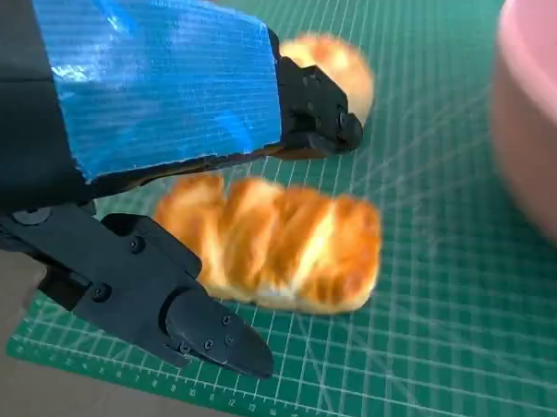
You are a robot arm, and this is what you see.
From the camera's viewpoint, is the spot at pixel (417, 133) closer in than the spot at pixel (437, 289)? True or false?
False

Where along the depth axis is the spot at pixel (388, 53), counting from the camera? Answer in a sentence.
The spot at pixel (388, 53) is at a depth of 296 millimetres.

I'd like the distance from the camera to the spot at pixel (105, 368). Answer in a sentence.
In camera coordinates, the spot at pixel (105, 368) has a depth of 174 millimetres.

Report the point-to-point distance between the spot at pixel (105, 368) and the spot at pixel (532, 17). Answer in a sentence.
The segment joining the spot at pixel (105, 368) and the spot at pixel (532, 17) has a length of 267 millimetres.

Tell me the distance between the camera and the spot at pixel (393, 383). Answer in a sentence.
Looking through the camera, the spot at pixel (393, 383) is about 158 millimetres away.

